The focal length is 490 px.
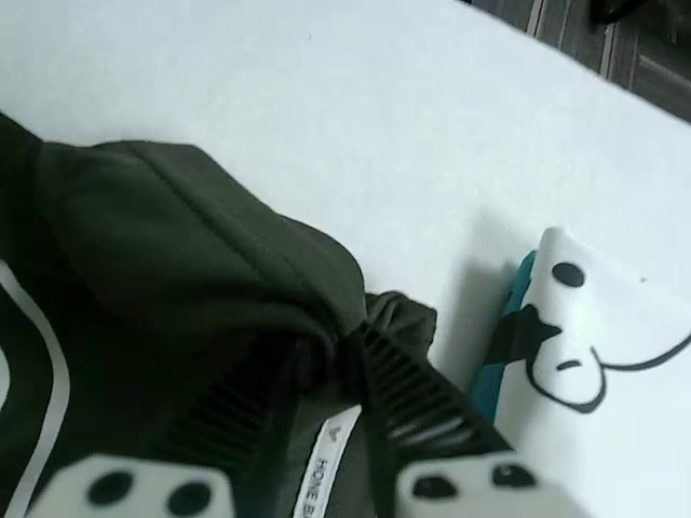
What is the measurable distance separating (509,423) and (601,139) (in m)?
0.16

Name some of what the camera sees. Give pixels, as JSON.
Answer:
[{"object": "neck label", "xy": [329, 459]}]

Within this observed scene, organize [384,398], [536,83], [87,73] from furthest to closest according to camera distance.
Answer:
[536,83] > [87,73] > [384,398]

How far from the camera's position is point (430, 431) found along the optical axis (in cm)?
8.9

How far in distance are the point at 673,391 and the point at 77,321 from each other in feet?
0.65

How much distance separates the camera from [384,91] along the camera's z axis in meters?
0.22

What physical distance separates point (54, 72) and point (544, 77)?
0.717ft

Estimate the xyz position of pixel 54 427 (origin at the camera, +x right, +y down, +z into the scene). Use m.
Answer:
(-0.084, 0.052, 0.145)

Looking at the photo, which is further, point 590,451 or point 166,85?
point 166,85

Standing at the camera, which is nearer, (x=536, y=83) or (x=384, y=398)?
(x=384, y=398)

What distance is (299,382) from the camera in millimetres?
120

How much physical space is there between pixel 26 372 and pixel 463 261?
161mm

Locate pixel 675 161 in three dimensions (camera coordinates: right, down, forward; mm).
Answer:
(174, -47, 255)

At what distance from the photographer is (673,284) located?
0.764ft

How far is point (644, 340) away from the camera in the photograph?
0.17 metres

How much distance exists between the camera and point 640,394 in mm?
164

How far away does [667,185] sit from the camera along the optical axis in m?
0.25

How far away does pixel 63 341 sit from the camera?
0.498 ft
